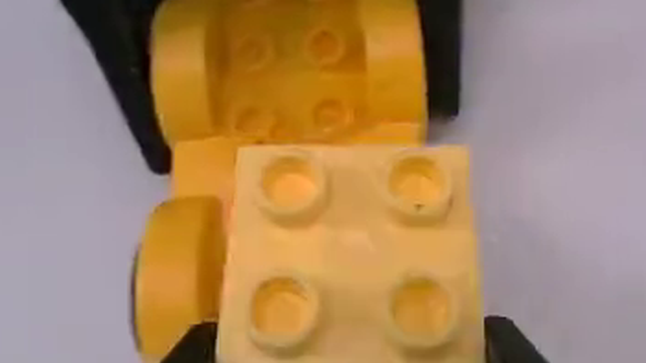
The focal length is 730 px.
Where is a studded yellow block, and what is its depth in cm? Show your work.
Pixel: (348, 345)
Opposite edges: (219, 338), (483, 338)
Apparent span = 483 - 219 = 264 px
Real span ~ 3.1 cm
Distance from the camera = focal length * real span / apparent span = 730 * 3.1 / 264 = 8.6 cm
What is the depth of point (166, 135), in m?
0.152
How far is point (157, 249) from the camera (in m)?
0.131
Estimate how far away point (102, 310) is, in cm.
15.6
